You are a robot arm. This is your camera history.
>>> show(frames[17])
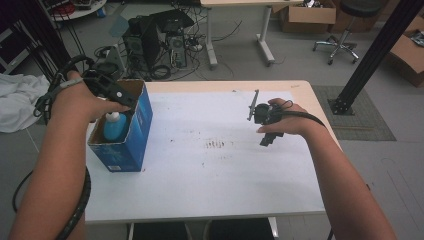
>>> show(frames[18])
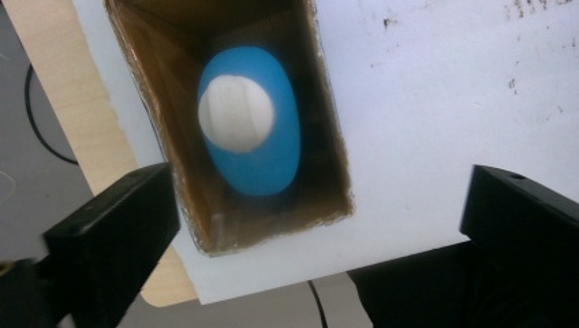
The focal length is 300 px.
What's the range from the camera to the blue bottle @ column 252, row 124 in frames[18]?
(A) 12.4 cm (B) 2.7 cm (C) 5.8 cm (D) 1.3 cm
(A)
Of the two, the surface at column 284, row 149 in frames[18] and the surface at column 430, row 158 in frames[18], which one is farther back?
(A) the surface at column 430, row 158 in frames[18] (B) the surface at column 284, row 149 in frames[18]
(A)
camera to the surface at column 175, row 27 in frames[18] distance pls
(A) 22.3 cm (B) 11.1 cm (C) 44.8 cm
(A)
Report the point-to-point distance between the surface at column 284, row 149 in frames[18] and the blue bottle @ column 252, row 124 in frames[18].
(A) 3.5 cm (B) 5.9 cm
(A)
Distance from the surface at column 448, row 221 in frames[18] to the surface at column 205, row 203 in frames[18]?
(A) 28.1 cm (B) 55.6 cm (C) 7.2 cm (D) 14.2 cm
(A)
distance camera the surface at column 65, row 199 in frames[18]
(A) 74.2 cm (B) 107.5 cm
(B)
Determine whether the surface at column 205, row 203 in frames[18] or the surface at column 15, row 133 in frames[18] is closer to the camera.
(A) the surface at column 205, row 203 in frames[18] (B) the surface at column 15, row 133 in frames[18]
(A)
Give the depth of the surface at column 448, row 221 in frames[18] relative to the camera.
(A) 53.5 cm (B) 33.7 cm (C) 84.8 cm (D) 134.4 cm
(B)
